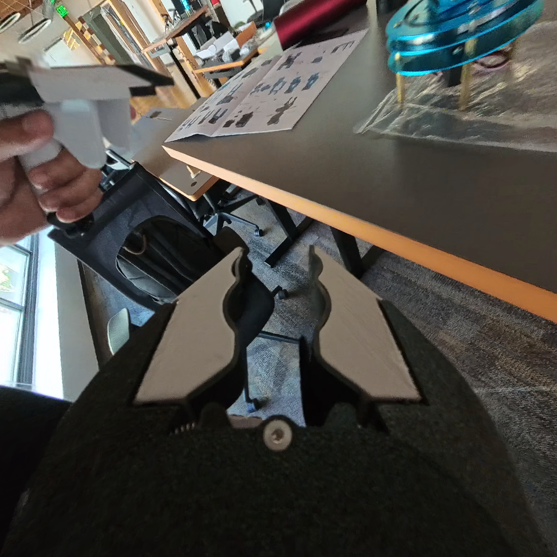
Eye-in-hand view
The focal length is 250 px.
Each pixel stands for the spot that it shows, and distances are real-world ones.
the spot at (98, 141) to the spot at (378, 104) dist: 31.7 cm
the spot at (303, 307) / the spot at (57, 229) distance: 116.8 cm
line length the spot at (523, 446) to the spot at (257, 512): 123.4 cm
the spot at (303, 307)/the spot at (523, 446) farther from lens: the spot at (303, 307)
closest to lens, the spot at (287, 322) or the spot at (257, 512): the spot at (257, 512)
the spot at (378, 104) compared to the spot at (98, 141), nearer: the spot at (98, 141)
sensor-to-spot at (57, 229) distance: 95.4 cm
